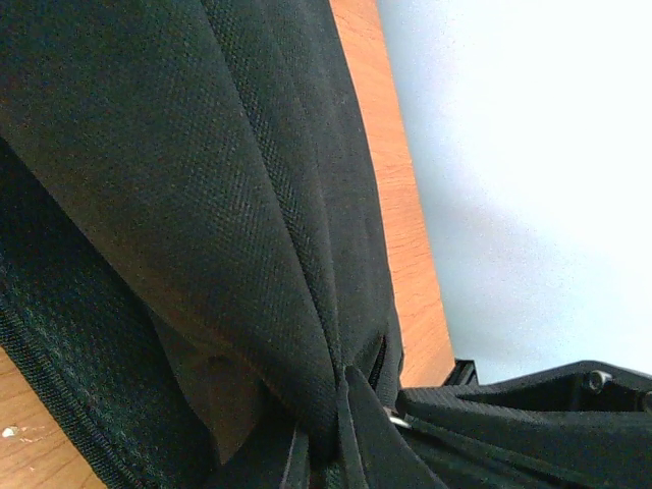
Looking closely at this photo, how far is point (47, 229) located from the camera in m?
0.171

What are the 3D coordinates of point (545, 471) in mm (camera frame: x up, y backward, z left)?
(-52, -91, -51)

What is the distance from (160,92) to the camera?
82 millimetres

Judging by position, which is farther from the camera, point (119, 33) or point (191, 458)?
point (191, 458)

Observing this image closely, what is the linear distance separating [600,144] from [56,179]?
2.189ft

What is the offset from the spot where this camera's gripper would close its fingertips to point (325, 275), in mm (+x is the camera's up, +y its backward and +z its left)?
(28, 2, 0)

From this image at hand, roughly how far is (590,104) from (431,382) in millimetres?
452

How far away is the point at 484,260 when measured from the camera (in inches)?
26.18

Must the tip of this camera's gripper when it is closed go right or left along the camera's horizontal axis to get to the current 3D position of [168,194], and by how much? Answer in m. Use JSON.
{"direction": "left", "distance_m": 0.032}

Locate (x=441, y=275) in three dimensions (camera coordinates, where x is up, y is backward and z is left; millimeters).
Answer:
(-51, -705, -212)

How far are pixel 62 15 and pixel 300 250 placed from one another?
7.4 centimetres

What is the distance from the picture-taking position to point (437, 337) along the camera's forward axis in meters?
0.586

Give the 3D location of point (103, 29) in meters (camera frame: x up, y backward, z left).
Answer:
(0.047, -0.085, 0.047)

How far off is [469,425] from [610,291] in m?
0.614

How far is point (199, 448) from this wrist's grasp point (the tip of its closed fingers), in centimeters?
14.1

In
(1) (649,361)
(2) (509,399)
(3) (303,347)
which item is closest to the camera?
(3) (303,347)

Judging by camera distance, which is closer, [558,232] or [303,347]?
[303,347]

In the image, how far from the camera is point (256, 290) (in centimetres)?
7.9

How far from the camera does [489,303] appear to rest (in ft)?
2.196

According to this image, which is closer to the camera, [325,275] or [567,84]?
[325,275]

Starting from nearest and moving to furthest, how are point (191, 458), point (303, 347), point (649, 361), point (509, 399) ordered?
point (303, 347)
point (509, 399)
point (191, 458)
point (649, 361)

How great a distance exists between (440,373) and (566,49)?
19.68 inches

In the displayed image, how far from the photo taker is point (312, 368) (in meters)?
0.079

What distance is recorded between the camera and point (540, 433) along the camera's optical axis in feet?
0.300

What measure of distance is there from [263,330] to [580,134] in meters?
0.651

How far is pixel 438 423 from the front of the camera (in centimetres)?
10.2

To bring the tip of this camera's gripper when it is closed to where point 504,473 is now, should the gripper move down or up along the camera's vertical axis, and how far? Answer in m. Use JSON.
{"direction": "down", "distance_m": 0.019}
